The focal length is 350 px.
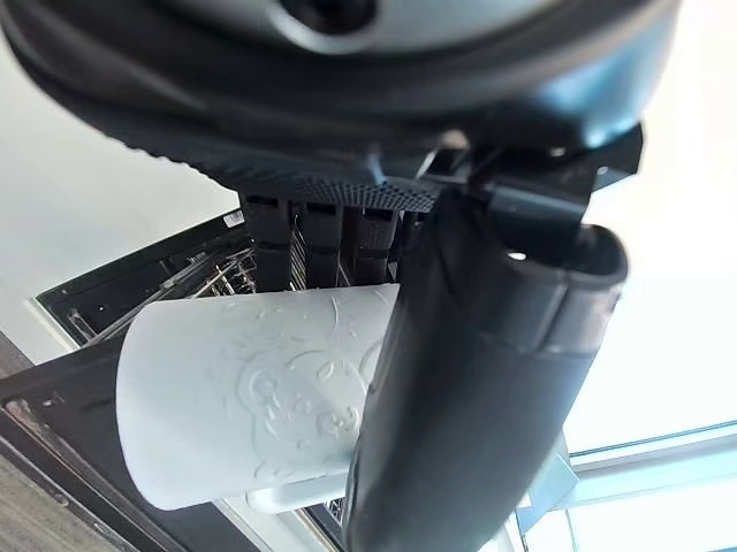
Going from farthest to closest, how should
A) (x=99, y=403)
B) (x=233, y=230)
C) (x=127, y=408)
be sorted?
1. (x=233, y=230)
2. (x=99, y=403)
3. (x=127, y=408)

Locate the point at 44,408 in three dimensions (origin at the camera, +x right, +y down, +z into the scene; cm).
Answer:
(-28.0, 9.9, 28.6)

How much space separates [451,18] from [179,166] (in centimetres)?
60.1

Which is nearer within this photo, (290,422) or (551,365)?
(551,365)

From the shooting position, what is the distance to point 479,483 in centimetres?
6.1

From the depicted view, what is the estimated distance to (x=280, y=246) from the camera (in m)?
0.129

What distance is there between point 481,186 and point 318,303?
0.082 metres

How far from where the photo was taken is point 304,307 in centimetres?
11.9

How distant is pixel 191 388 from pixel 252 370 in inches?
0.67

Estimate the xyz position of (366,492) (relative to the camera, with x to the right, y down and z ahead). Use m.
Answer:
(-0.004, 0.043, 0.074)

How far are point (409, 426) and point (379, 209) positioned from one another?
7.7 cm

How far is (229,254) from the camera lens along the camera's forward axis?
546 millimetres

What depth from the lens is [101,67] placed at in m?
0.042

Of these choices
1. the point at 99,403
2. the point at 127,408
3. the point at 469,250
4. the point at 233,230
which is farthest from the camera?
the point at 233,230

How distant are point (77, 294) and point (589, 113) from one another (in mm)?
821

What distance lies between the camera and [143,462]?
0.320ft

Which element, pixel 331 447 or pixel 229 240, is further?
pixel 229 240

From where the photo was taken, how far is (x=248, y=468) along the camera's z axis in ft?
0.334

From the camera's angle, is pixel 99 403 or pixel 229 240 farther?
pixel 229 240

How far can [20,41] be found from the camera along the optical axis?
0.042m

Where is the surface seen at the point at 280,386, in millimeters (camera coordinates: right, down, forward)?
(-31, 29, 105)

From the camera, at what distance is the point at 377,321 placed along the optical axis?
0.120 metres

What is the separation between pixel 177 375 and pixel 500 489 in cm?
9.0
